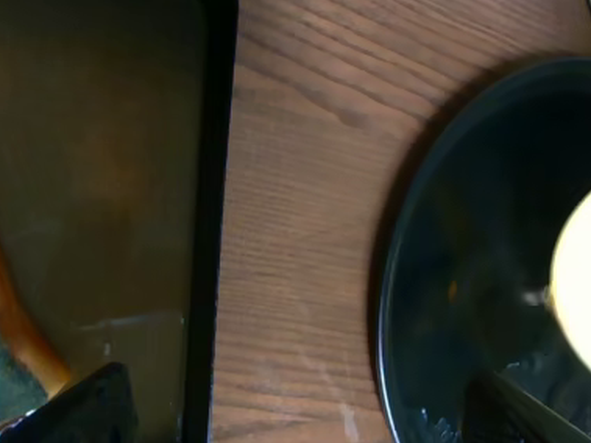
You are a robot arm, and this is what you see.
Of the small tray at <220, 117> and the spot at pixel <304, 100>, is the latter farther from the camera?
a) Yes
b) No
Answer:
a
